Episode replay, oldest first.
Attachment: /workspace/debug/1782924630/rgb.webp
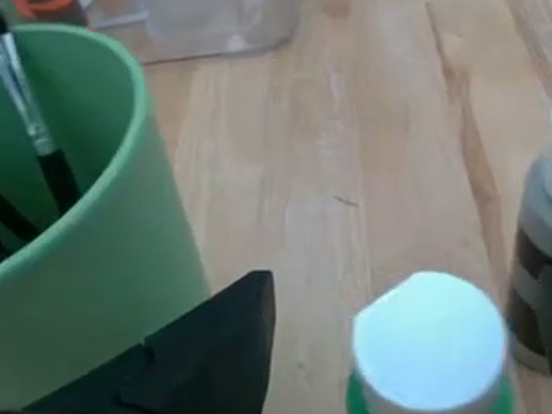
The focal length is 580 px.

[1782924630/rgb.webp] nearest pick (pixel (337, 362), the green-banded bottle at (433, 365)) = The green-banded bottle at (433, 365)
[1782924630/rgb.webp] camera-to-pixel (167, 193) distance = 12.8 cm
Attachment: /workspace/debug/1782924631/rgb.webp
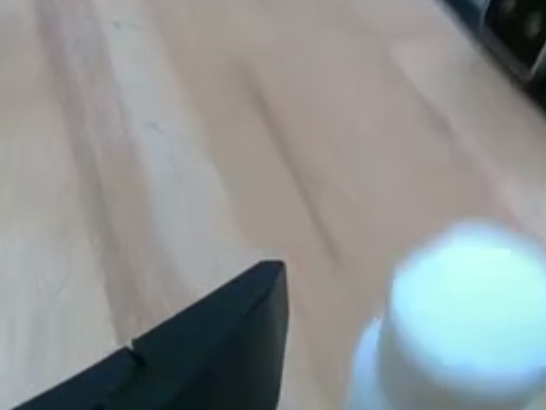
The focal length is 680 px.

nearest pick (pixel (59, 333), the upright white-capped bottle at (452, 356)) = The upright white-capped bottle at (452, 356)
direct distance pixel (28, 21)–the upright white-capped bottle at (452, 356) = 26.7 cm
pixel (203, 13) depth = 31.7 cm
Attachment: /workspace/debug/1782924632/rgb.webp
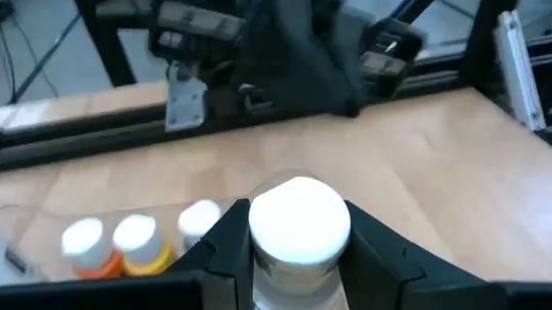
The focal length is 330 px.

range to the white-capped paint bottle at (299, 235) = 8.7 cm
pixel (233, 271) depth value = 6.2 cm
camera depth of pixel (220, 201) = 36.8 cm
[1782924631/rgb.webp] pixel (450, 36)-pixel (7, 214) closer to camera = Pixel (7, 214)
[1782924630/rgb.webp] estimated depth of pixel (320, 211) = 25.6 cm
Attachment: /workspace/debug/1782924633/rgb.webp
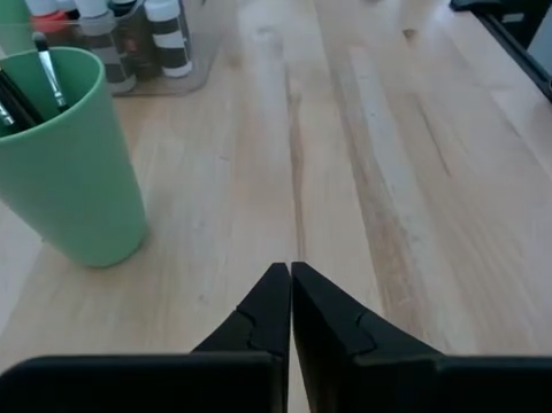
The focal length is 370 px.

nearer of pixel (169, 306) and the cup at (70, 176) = The cup at (70, 176)
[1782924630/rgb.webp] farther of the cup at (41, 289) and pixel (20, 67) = Pixel (20, 67)
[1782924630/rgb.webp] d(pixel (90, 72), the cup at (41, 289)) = 6.2 cm
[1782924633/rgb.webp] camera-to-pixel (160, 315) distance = 23.0 cm
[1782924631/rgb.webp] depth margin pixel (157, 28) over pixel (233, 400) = 22.6 cm
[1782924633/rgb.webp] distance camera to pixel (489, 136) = 32.5 cm
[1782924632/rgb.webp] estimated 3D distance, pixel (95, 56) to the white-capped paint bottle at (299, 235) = 92.3 cm
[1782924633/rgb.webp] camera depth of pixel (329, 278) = 24.4 cm
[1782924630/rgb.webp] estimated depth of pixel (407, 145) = 27.2 cm
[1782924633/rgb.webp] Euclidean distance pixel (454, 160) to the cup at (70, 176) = 27.9 cm
